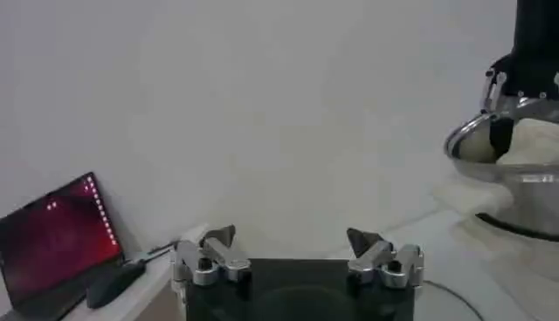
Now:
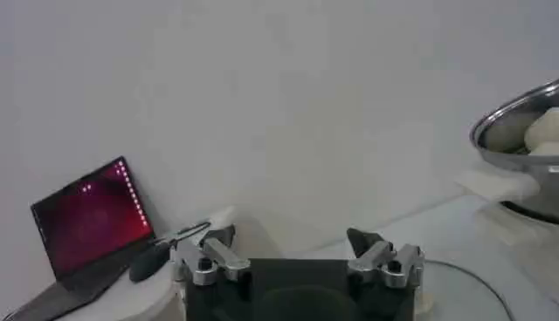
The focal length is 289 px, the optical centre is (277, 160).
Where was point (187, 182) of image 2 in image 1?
[160, 198]
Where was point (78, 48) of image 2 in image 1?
[46, 58]
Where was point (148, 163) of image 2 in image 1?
[119, 178]
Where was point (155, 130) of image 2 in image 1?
[126, 143]
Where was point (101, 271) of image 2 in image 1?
[62, 297]
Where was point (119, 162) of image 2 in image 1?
[88, 178]
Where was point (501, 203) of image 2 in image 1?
[477, 216]
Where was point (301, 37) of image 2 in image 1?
[277, 50]
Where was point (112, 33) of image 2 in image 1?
[83, 43]
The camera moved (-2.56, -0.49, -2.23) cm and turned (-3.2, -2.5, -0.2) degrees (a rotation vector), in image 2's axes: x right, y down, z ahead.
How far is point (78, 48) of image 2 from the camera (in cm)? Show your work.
Same point in image 1: (46, 58)
Lens distortion: small
With the camera's turn undone = (46, 58) rotated by (3.2, 2.5, 0.2) degrees = (62, 42)
Parallax in x = 62 − 78 = -16 px
Pixels from centre = 62 − 277 = -215 px
Depth = (focal length × move right − pixels from centre × move ahead) ÷ parallax = (289 × (-2.56) − (-215) × (-2.23)) ÷ (-16) = (-739.84 − 479.45) ÷ (-16) = -1219.29 ÷ (-16) = 76.2 cm
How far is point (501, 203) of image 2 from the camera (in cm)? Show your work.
Same point in image 1: (477, 216)
Lens distortion: small
With the camera's turn undone = (477, 216) rotated by (3.2, 2.5, 0.2) degrees = (494, 202)
Parallax in x = 494 − 501 = -7 px, too small to triangulate
Depth by eye ≈ 34.1 cm
